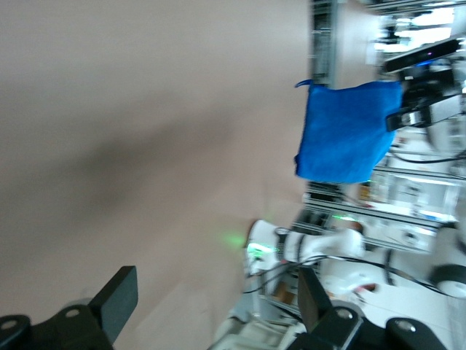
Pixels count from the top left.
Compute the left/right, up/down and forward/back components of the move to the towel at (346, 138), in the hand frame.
19.0 cm right, 10.0 cm up, 30.1 cm forward
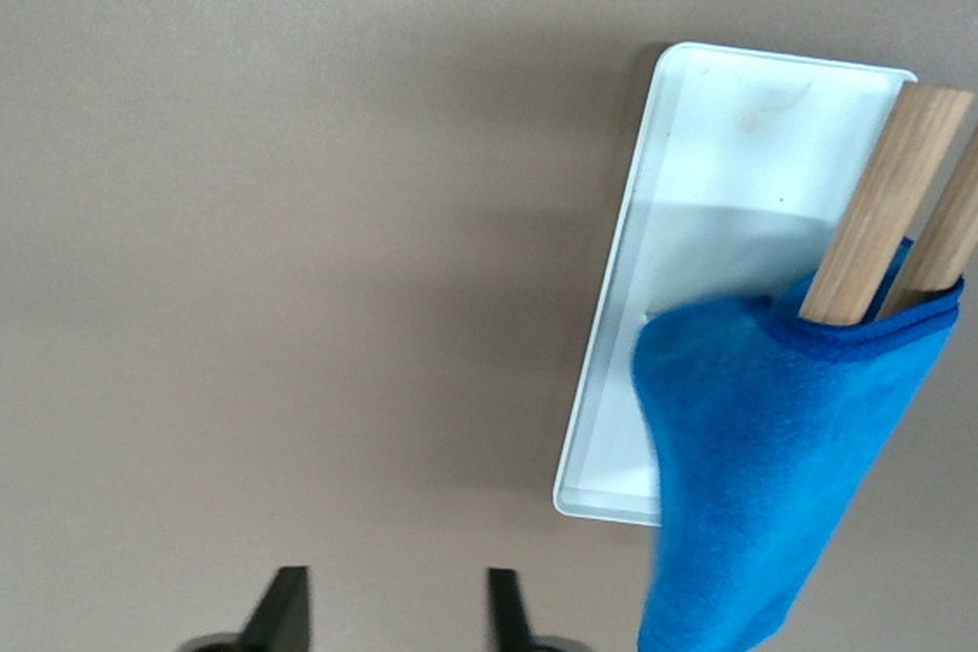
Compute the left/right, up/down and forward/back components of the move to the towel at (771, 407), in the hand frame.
11.3 cm right, 5.0 cm up, 4.6 cm forward
